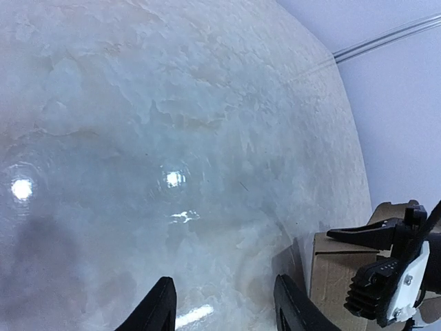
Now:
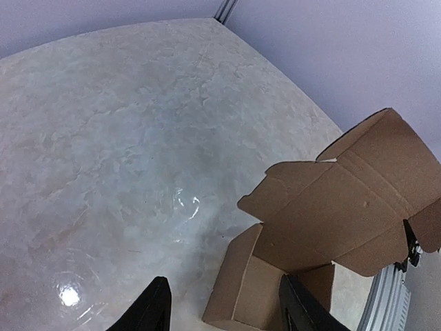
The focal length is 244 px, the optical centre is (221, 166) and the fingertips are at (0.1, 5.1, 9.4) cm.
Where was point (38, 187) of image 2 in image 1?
[190, 64]
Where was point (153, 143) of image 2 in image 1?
[283, 112]
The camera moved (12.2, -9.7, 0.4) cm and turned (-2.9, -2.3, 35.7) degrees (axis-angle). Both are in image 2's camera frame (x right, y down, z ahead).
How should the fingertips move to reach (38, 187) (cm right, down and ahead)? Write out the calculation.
In image 1: (190, 64)
Lens distortion: too large to triangulate
Depth: about 21.0 cm
Right of the camera: about -19.7 cm
Down from the camera: about 2.3 cm
Offset = (right, down, depth) - fingertips = (-19.7, 2.3, 21.0) - (0.1, 5.1, 9.4) = (-19.8, -2.8, 11.6) cm
Between the fingers? no
